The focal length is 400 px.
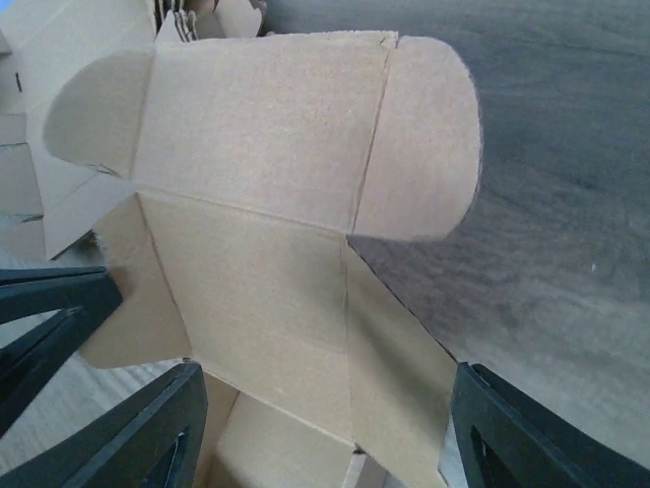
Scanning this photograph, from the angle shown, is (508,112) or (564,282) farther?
(508,112)

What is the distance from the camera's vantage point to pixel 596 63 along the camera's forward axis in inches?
8.47

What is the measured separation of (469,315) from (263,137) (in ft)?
0.49

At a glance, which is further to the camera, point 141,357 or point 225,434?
point 225,434

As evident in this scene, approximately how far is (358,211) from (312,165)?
2.1 centimetres

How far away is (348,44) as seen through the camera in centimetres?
11.4

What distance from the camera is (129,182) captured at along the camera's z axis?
0.16m

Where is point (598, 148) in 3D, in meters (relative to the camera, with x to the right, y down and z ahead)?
(0.144, -0.050, 0.205)

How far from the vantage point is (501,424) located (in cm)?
7.5

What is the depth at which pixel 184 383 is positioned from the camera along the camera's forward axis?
84mm

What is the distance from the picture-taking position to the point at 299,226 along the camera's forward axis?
0.12 meters

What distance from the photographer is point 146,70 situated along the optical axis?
15.9 centimetres

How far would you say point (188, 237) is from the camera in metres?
0.16

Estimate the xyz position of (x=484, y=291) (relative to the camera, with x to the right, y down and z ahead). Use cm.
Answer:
(8.7, 2.6, 21.3)

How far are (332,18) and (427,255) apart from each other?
0.20m

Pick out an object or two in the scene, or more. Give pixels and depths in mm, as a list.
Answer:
- box (264, 203): 129 mm

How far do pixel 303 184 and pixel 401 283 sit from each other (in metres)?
0.13

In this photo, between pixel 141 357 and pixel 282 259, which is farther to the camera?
pixel 141 357
